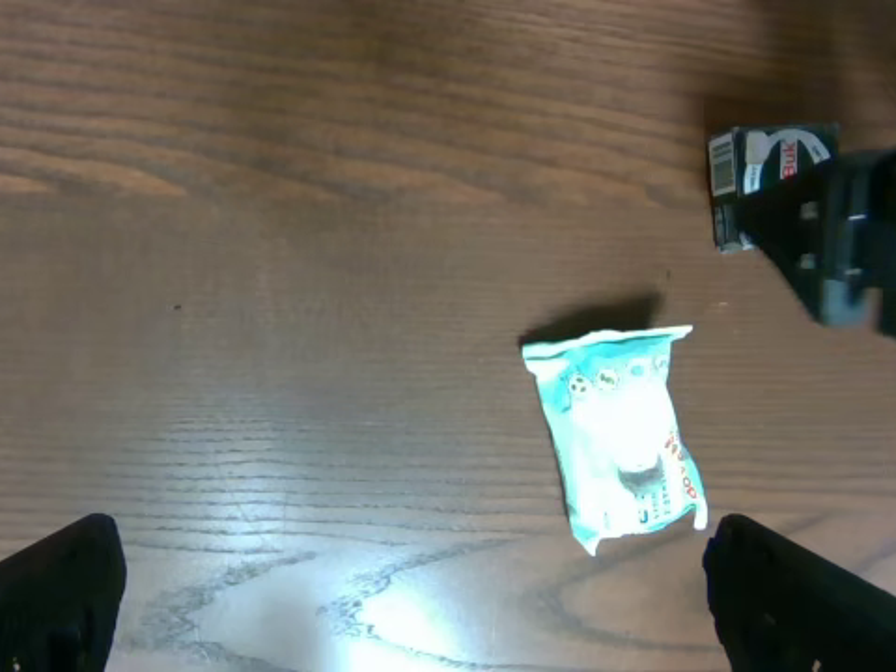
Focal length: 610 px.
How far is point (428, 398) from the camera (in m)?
0.32
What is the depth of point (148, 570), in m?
0.30
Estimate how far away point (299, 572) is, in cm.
31.5
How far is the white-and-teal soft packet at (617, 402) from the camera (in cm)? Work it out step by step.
Actual size ≈ 10.9 cm
Endpoints: (604, 330), (641, 532)
Size in the image = √((641 − 604)² + (532 − 330)²) = 205 px
Depth = focal length × actual size / size in the image = 610 × 10.9 / 205 = 32.4 cm
